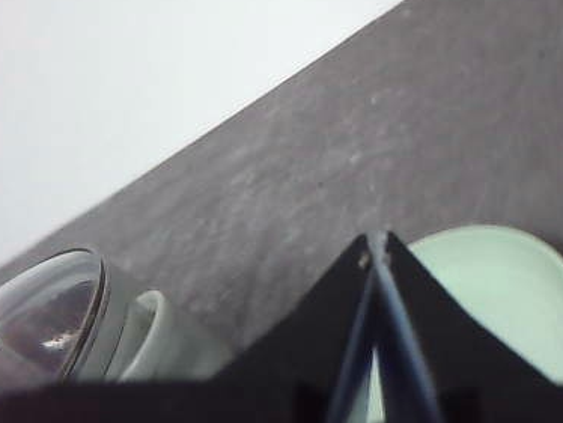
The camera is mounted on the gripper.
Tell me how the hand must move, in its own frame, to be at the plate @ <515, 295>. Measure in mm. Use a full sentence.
Measured from the fingertips in the gripper frame, the plate @ <515, 295> lies 75 millimeters right, 146 millimeters down and 187 millimeters forward.
